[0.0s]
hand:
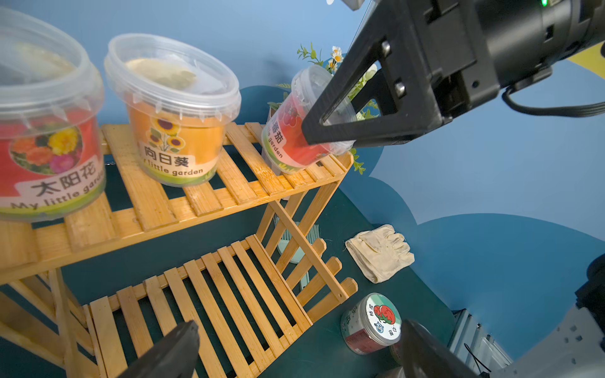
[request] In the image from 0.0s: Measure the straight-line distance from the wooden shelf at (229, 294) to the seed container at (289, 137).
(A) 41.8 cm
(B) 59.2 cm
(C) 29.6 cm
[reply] (C)
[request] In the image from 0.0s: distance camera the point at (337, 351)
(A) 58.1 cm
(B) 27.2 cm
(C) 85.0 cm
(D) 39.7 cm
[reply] (D)
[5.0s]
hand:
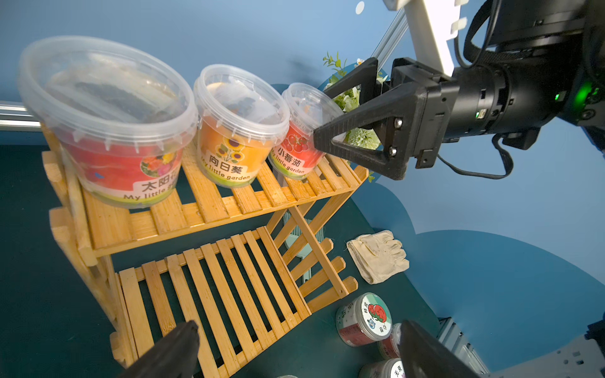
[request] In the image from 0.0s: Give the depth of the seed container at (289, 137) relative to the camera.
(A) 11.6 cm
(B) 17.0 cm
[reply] (B)
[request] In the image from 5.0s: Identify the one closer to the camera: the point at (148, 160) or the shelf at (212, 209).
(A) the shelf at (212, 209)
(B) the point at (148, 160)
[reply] (B)
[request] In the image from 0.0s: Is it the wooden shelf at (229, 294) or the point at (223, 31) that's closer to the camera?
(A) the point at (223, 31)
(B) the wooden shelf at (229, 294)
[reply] (B)
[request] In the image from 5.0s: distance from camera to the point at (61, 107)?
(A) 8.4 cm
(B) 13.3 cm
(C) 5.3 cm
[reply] (A)
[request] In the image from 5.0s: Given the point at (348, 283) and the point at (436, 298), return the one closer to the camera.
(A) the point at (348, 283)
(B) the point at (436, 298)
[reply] (A)
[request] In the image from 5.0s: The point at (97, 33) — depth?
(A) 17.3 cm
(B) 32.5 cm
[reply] (B)
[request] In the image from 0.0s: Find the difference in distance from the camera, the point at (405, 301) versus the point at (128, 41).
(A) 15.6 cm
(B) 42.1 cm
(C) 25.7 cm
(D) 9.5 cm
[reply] (B)
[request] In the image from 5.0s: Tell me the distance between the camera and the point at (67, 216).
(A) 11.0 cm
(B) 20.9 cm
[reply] (A)
